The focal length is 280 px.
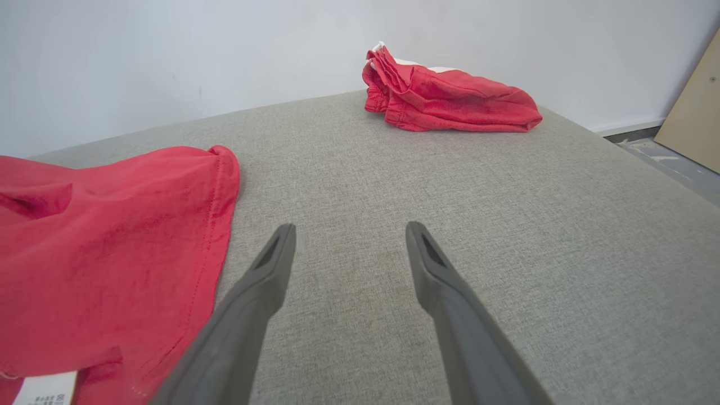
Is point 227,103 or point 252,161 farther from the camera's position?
point 227,103

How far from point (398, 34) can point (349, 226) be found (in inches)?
19.24

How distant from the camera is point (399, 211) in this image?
0.655 ft

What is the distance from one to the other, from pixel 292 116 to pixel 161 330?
0.264m

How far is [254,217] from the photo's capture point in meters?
0.202

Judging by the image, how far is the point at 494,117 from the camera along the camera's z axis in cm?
27.5

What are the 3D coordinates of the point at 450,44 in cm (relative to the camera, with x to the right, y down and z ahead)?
(18.8, -32.2, 56.5)

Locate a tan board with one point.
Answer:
(694, 113)

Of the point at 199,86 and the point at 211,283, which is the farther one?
the point at 199,86

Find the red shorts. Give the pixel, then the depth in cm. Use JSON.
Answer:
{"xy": [450, 95], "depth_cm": 26.6}

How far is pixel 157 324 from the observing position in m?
0.146

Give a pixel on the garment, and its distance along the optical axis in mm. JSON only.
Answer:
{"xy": [113, 253], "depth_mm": 157}

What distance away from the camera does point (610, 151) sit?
0.852 feet

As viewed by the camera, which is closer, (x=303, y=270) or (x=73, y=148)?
(x=303, y=270)

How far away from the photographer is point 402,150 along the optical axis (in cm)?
25.8

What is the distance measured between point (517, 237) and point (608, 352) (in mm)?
74

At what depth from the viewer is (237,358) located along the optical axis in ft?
0.199

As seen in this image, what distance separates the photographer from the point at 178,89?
1.669 feet

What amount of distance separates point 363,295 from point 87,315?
0.149 metres

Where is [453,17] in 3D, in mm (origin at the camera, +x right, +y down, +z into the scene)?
(184, -358, 535)
